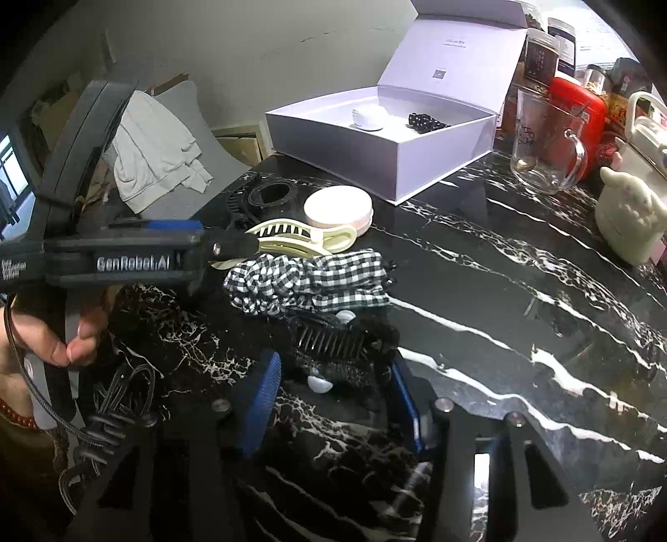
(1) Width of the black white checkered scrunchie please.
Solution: 2.7 centimetres
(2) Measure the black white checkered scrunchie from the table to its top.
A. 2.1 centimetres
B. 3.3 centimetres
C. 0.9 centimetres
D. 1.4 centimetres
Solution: B
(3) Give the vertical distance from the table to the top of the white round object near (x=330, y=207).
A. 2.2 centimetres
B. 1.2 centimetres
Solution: A
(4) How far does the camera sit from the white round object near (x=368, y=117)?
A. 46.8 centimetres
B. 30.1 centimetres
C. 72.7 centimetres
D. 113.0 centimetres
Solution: B
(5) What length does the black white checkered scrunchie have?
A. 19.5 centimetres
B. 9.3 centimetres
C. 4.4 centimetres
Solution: B
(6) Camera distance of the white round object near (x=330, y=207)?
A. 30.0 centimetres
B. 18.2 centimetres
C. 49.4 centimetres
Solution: B
